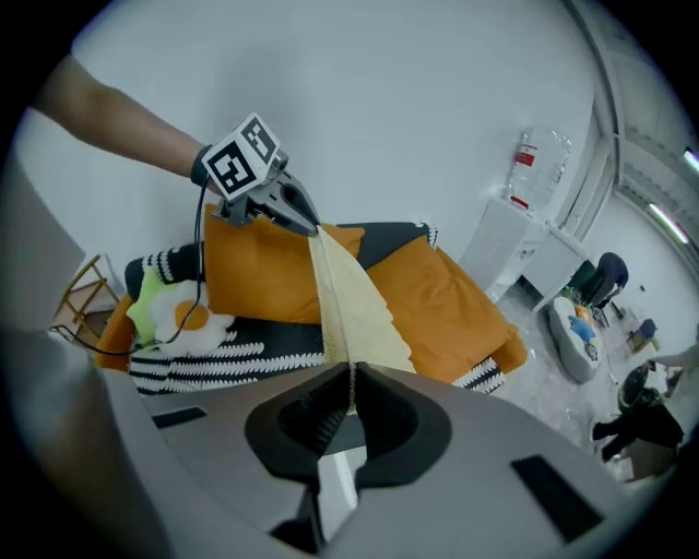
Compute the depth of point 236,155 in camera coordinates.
roughly 5.9 in
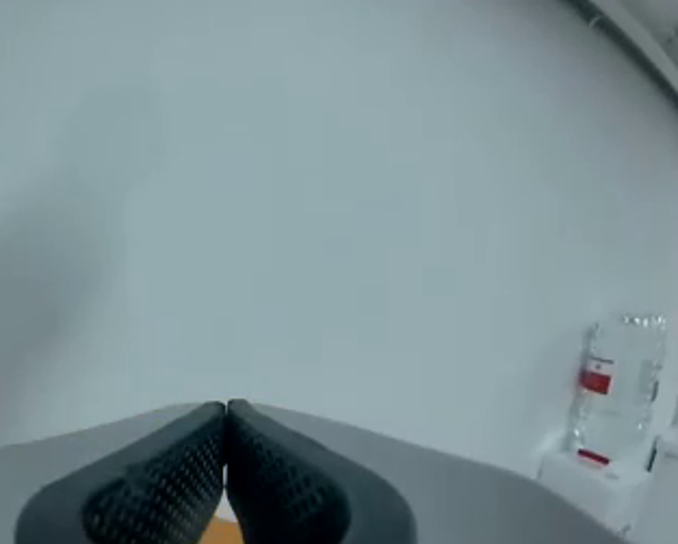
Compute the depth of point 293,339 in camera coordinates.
roughly 30.5 in
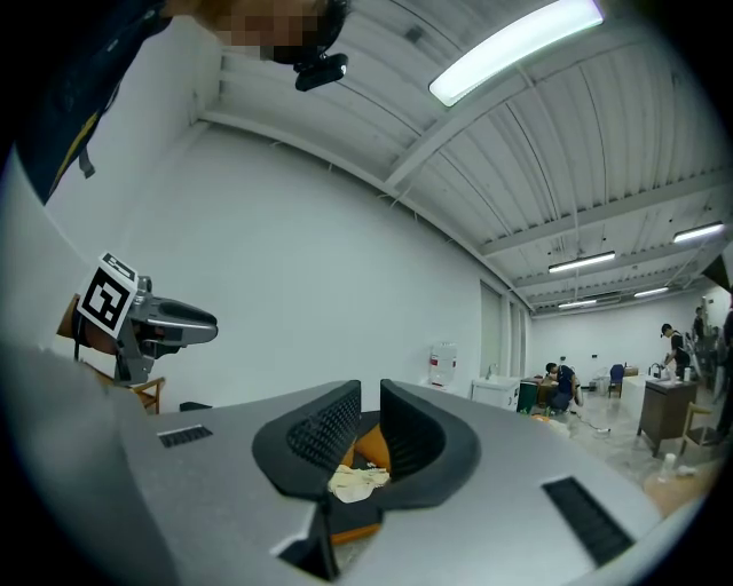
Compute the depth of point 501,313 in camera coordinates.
roughly 116.9 in
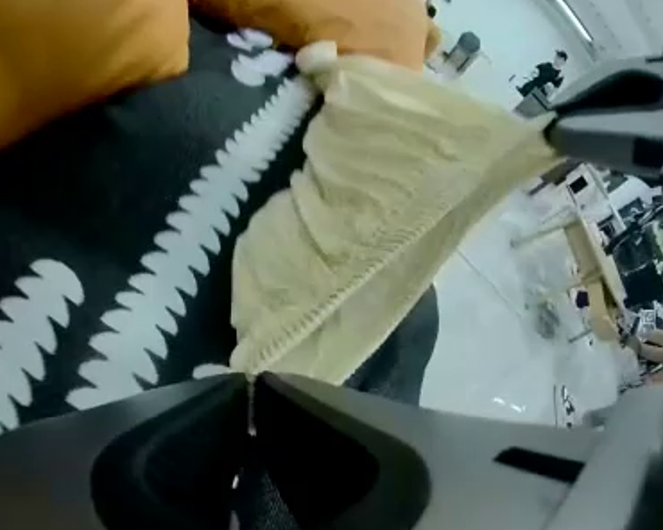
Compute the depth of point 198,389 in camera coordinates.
roughly 3.2 in
